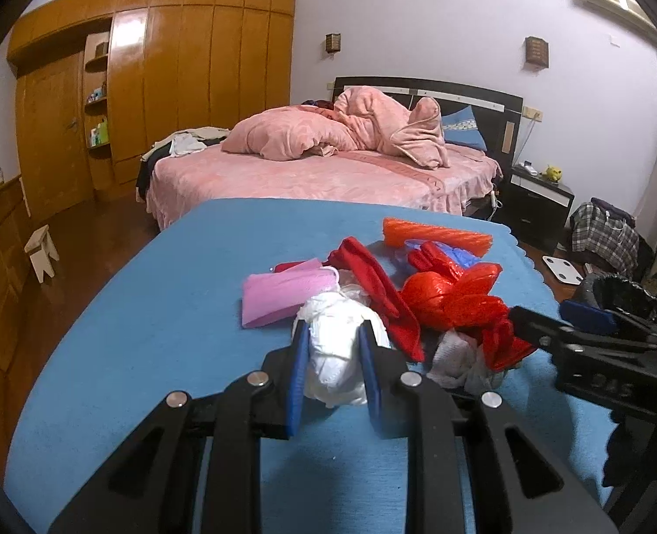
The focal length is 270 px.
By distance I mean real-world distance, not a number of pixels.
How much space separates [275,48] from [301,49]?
13.14 inches

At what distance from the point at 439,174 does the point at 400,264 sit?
2.851 feet

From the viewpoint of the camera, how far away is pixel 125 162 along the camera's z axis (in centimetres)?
199.5

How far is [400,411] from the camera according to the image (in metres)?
0.069

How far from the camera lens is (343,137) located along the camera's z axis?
3.645ft

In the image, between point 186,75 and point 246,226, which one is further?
point 186,75

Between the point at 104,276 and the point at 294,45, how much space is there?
3.441 meters

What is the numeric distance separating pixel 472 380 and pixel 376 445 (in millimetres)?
78

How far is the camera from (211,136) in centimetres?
142.2

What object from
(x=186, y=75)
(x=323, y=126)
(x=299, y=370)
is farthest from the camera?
(x=186, y=75)

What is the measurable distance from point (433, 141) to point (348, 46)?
2.209 meters

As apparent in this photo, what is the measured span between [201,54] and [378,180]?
278.6cm

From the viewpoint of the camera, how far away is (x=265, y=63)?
2572 mm

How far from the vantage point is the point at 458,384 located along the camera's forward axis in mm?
166

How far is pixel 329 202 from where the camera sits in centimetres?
46.5

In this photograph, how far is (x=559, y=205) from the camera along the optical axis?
1.230 meters

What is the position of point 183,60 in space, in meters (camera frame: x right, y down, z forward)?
(-1.536, -2.145, 1.862)

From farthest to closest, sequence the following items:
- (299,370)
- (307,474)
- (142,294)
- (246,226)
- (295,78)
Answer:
(295,78), (246,226), (142,294), (307,474), (299,370)

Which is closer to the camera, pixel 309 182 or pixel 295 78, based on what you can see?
pixel 309 182

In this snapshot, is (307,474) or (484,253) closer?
(307,474)

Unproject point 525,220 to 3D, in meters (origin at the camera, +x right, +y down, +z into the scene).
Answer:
(1.345, -0.315, 1.459)

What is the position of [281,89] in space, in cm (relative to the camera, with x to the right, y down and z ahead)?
(-63.2, -232.3, 293.9)

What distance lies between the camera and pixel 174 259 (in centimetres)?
30.3
